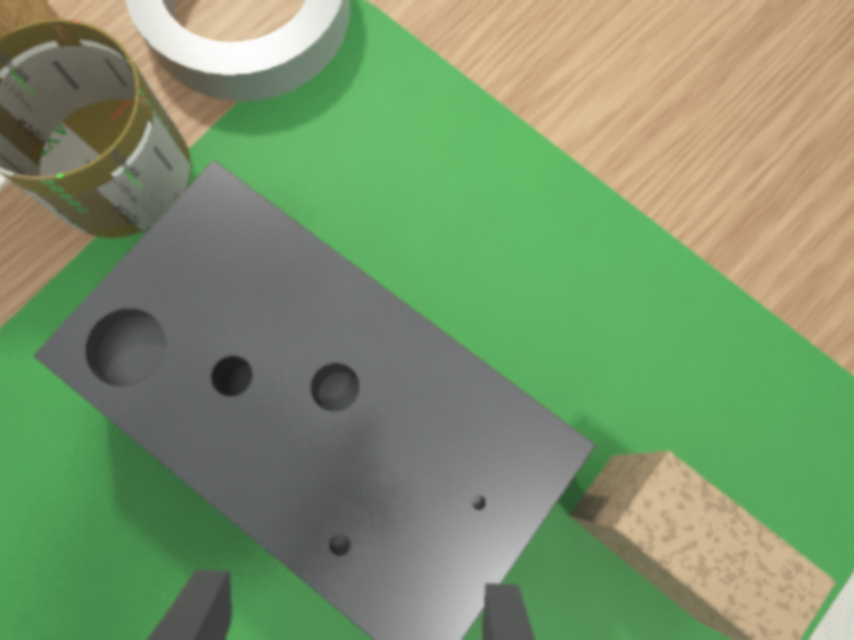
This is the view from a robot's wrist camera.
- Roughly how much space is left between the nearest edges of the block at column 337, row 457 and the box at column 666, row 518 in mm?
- About 19 mm
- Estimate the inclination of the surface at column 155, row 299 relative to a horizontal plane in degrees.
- About 0 degrees
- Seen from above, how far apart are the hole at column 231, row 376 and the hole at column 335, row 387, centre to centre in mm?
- About 39 mm
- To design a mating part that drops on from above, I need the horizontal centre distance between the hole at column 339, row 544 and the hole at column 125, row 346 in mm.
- About 109 mm
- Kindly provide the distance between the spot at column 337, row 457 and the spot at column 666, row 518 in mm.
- About 118 mm
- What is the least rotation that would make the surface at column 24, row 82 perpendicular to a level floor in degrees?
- About 0 degrees
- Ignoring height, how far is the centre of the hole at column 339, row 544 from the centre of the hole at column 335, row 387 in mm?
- About 56 mm
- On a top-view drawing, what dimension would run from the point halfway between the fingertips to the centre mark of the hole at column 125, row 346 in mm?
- About 119 mm
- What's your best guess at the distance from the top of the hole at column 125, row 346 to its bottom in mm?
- About 11 mm
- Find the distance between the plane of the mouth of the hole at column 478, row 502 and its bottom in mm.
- About 6 mm
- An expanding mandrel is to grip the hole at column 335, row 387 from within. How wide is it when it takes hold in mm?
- About 18 mm
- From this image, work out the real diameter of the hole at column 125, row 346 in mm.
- About 30 mm
